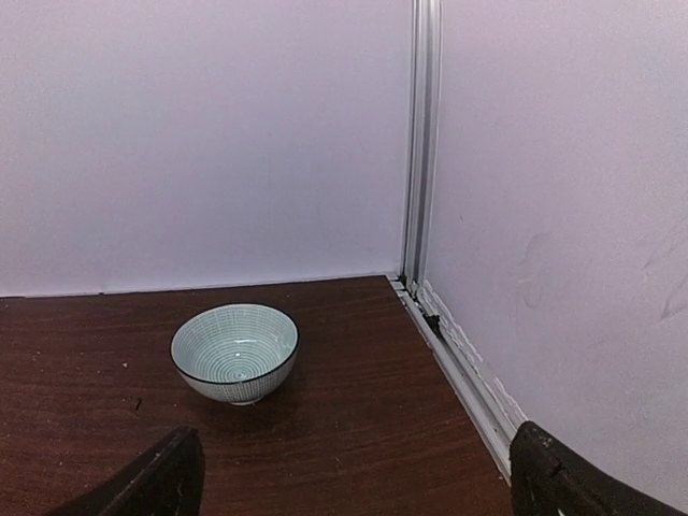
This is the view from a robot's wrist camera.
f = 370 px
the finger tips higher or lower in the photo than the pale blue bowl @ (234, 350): lower
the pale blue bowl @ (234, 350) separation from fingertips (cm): 26.0
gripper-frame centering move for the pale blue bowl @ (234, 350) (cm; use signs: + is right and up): -11.0, -12.6
